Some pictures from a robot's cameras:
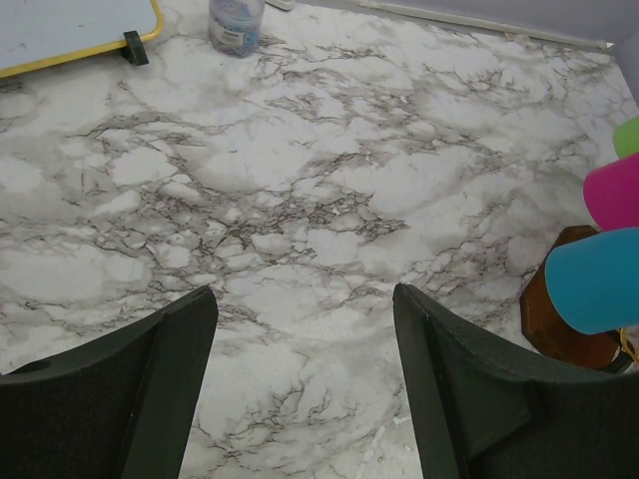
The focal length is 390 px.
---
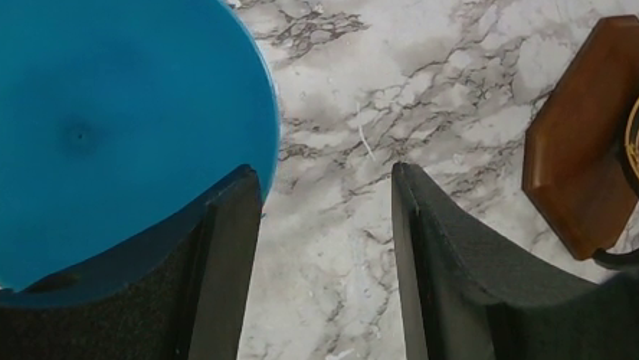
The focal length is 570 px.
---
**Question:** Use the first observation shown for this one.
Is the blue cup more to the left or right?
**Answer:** right

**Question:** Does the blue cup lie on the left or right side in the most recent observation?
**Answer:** left

